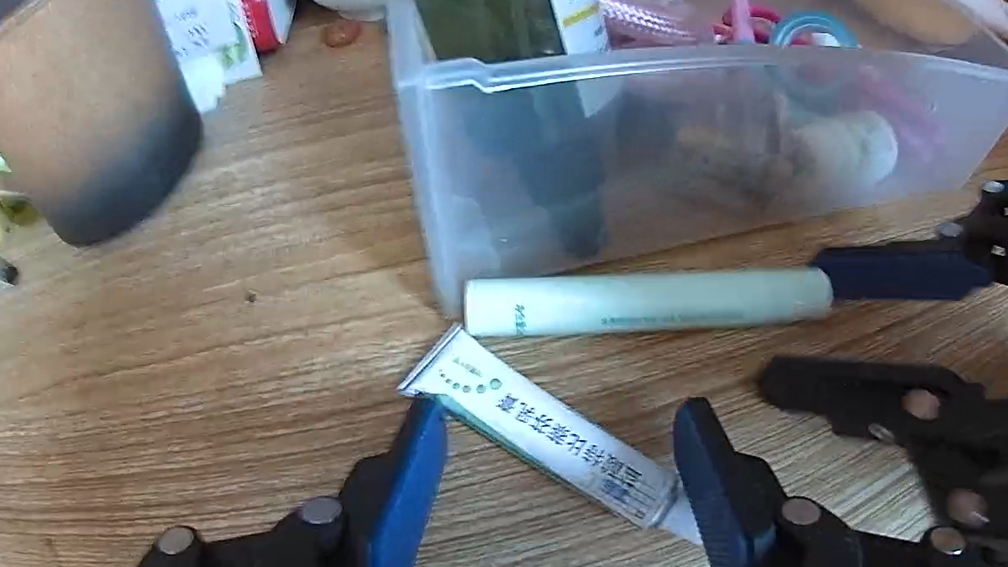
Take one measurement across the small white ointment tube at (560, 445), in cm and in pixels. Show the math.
Physical span ≈ 1.7 cm
Endpoints: (545, 474), (579, 413)
Span in the image = √((579 - 545)² + (474 - 413)²) = 70 px
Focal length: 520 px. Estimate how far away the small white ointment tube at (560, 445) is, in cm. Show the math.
Depth = focal length · physical span / span in the image = 520 · 1.7 / 70 = 12.6 cm
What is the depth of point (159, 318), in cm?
13.5
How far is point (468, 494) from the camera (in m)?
0.12
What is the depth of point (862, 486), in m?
0.12
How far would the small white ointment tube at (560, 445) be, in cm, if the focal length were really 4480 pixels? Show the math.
Depth = focal length · physical span / span in the image = 4480 · 1.7 / 70 = 108.8 cm
